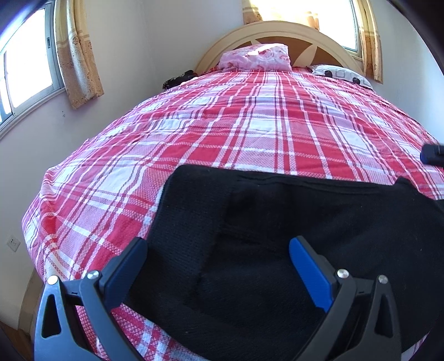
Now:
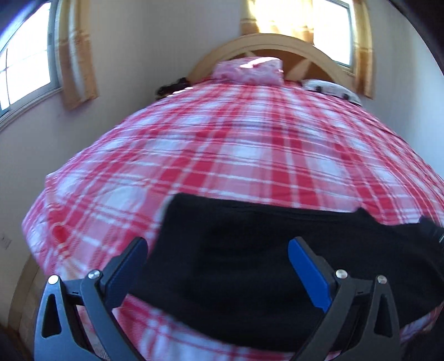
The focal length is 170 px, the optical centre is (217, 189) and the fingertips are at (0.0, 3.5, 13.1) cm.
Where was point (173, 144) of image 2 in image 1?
[178, 122]
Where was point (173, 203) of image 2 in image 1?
[176, 176]
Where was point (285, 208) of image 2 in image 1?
[317, 179]
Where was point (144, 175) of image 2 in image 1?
[144, 154]
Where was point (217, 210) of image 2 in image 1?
[231, 182]
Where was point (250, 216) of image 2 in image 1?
[274, 190]
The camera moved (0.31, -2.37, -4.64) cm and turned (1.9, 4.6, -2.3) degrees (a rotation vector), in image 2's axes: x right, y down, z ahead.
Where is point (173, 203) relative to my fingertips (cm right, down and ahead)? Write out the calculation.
Same point in image 1: (176, 176)
Lens distortion: small
With the camera's turn undone = (176, 176) rotated by (-1.9, -4.6, 2.3) degrees = (162, 179)
Shift in y = 179 - 203 = -24 px
Pixels from centre = 179 - 189 = -10 px
Depth = (focal length · move down - pixels from centre · move ahead) / shift = (170 · (-2.37) - (-10) · (-4.64)) / (-24) = (-402.9 - 46.4) / (-24) = -449.3 / (-24) = 18.7 cm
Right of the camera = (x - centre x) · depth / focal length = (173 - 217) · 18.7 / 170 = -4.8 cm
Down from the camera = (y - centre y) · depth / focal length = (203 - 189) · 18.7 / 170 = 1.5 cm
Offset = (right, down, depth) - fingertips = (-4.8, 1.5, 18.7) - (0.0, 3.5, 13.1) = (-4.8, -2.0, 5.6) cm
Is that point where the fingertips would close? no
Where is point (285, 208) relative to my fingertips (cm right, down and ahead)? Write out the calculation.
Same point in image 1: (317, 179)
Lens distortion: too large to triangulate
Depth by eye ≈ 18.3 cm
Right of the camera ≈ 7.8 cm
Down from the camera ≈ 2.2 cm
Offset = (right, down, depth) - fingertips = (7.8, 2.2, 18.3) - (0.0, 3.5, 13.1) = (7.8, -1.3, 5.2) cm
Is that point where the fingertips would close? no
